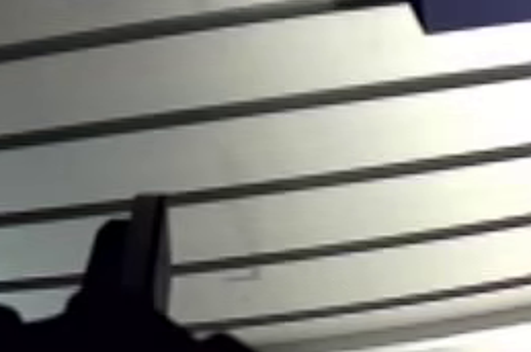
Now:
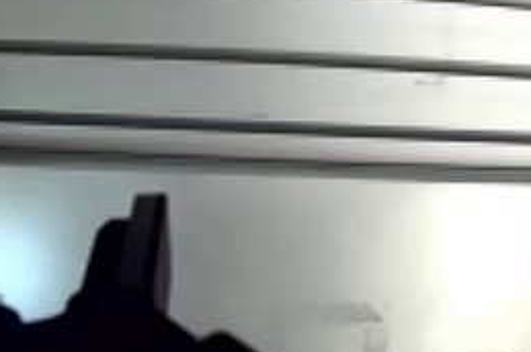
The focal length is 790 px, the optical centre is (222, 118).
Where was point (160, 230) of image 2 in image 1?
on the gripper
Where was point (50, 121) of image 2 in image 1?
out of view
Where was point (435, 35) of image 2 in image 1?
[232, 233]
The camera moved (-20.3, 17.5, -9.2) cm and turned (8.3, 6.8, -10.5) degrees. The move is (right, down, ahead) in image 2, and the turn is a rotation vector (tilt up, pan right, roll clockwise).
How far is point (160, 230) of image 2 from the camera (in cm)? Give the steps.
Match in image 1: it moves with the camera, so can't triangulate
Depth ≈ 15.5 cm
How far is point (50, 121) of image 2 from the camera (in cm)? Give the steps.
Match in image 1: out of view, so can't triangulate
Depth ≈ 52.5 cm
